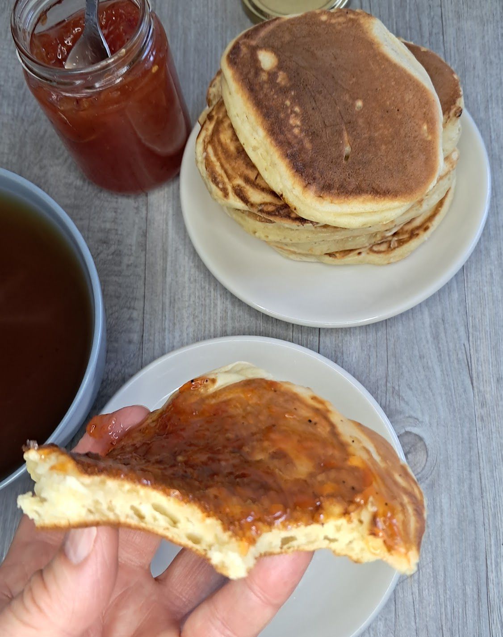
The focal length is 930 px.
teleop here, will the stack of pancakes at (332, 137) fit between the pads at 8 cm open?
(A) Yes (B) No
B

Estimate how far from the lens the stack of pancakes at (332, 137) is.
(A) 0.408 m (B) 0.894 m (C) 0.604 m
A

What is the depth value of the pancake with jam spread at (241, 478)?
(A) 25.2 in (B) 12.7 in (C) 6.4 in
B

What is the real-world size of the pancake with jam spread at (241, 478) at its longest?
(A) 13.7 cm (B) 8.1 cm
A

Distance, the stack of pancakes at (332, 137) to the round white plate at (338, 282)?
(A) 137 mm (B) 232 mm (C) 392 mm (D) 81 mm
D

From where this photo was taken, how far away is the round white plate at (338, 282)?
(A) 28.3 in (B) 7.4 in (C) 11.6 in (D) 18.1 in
D

